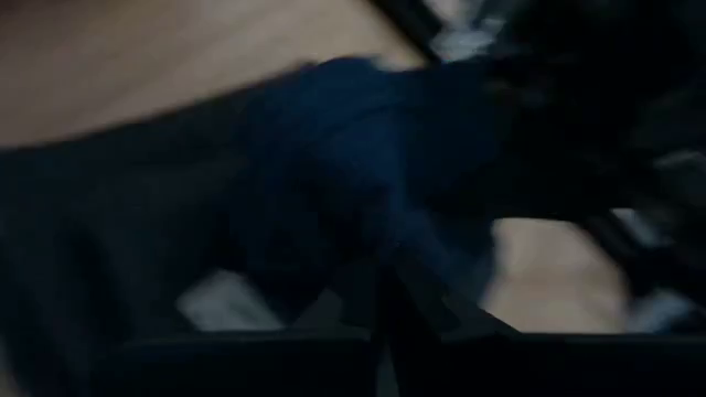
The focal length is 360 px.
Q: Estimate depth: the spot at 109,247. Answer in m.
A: 0.215
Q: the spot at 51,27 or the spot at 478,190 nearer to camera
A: spot at 478,190
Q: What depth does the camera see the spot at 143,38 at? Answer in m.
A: 0.277
